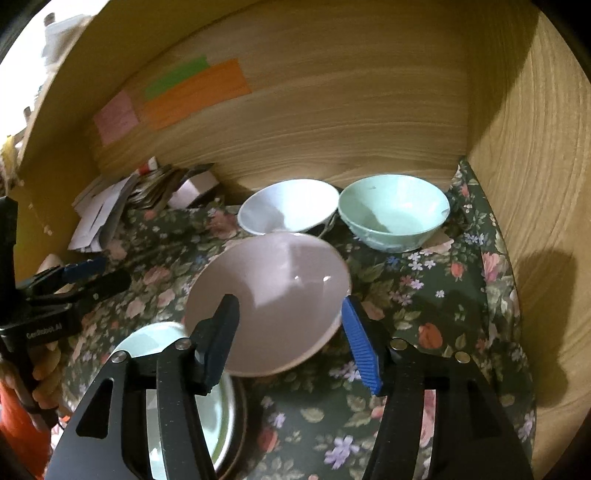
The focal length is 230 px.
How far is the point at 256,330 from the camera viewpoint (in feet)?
0.744

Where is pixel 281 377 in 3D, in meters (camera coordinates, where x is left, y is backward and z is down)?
(0.007, -0.181, 0.120)

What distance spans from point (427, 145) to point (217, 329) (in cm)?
35.1

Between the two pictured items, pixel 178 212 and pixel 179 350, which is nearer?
pixel 179 350

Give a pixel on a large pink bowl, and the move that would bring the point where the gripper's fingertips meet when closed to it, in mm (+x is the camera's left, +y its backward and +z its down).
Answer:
(273, 299), offset (18, -118, 24)

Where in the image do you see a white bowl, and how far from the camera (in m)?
(288, 207), 0.371 m

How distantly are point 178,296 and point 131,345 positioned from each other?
0.103m

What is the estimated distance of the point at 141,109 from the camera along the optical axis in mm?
306

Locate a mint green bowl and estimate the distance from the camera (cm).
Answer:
(392, 212), 30.7 cm

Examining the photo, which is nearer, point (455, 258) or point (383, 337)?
point (383, 337)

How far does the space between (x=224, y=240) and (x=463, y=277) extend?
0.344 m

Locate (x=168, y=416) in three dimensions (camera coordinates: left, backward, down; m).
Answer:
(0.032, -0.041, 0.045)

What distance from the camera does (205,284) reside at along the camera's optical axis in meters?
0.232

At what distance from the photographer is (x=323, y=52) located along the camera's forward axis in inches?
8.52

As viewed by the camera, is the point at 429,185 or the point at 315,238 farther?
the point at 429,185

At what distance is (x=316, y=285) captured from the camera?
0.230 m

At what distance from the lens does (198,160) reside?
0.378 metres

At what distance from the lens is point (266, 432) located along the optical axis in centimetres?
14.3

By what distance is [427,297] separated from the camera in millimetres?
202

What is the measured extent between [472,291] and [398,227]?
0.450 feet
